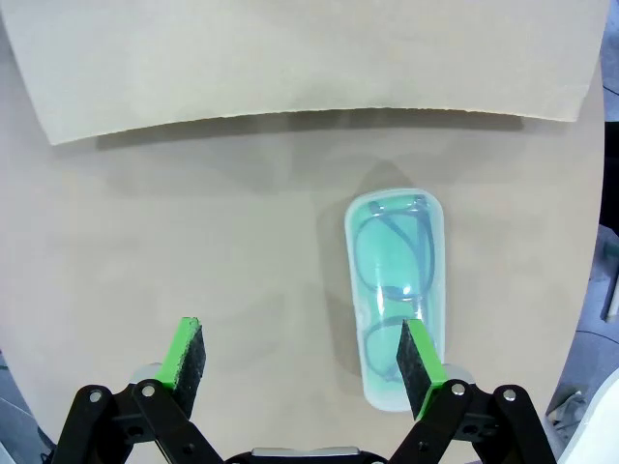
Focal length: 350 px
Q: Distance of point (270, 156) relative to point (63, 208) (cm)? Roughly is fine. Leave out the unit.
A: 17
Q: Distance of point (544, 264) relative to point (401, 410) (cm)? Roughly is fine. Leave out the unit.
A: 17
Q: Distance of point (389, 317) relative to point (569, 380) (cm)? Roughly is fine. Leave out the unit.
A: 172
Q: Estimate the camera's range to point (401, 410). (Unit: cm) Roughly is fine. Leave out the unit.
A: 27
